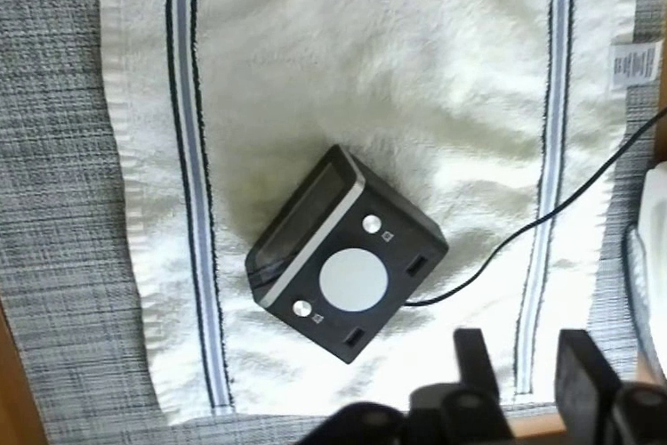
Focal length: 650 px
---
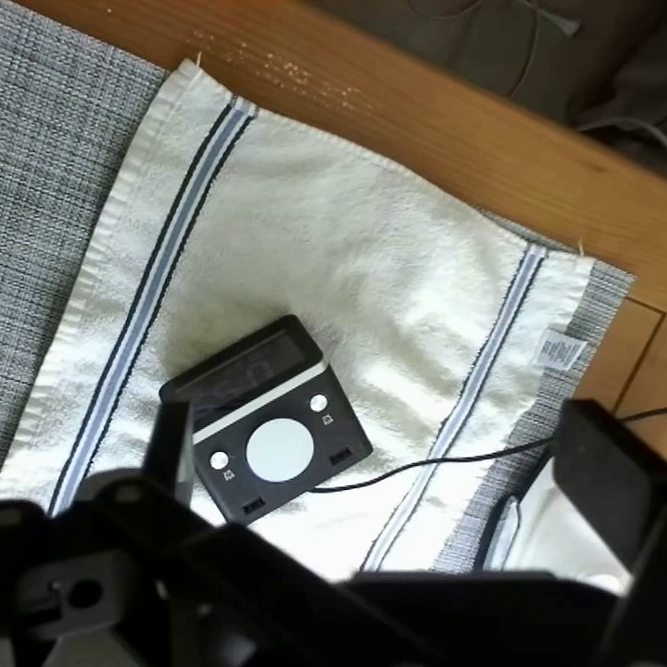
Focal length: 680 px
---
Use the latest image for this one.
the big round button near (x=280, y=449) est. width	1.6 inches
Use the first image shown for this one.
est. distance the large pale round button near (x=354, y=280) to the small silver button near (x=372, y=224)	1.5 inches
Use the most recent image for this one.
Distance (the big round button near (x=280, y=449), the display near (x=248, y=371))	2.0 inches
